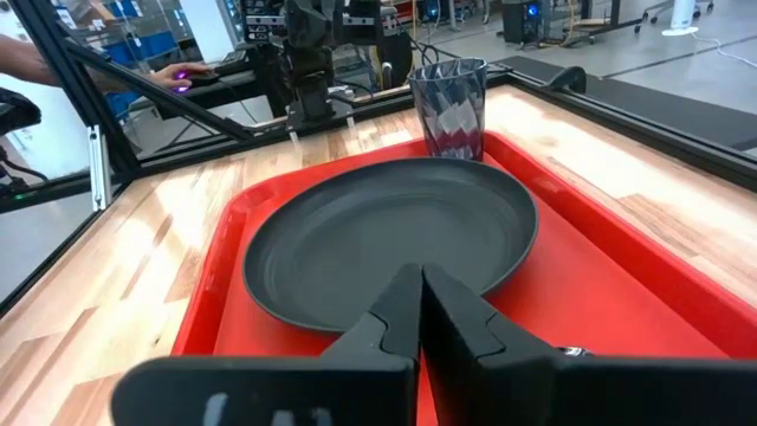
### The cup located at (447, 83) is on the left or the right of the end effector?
The answer is right.

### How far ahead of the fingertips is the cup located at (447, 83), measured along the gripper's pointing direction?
Approximately 33.2 centimeters.

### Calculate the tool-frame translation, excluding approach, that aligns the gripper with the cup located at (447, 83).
The gripper should go 5.8 centimeters right and 4.5 centimeters up.

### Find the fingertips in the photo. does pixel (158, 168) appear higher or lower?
In the photo, pixel (158, 168) appears higher than the fingertips.

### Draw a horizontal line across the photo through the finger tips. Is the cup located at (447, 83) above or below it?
The cup located at (447, 83) appears above the finger tips in the photo.

